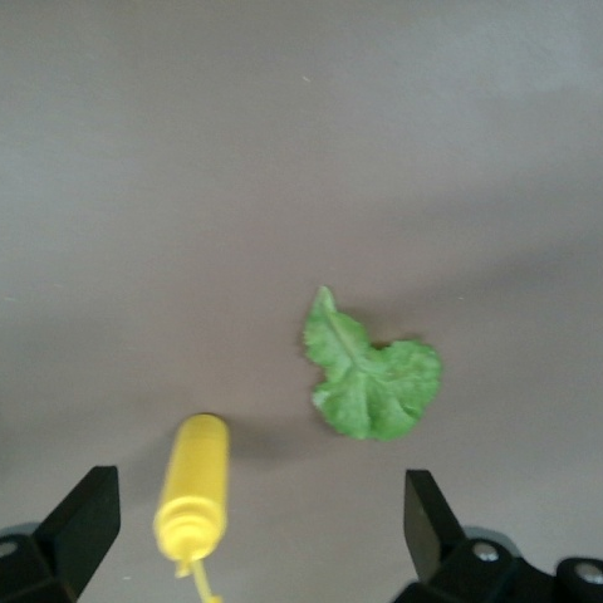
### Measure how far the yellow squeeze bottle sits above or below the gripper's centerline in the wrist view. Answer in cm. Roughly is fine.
down 11

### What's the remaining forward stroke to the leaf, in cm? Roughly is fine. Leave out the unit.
30

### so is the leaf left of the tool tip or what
No

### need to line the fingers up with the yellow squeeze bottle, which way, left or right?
left

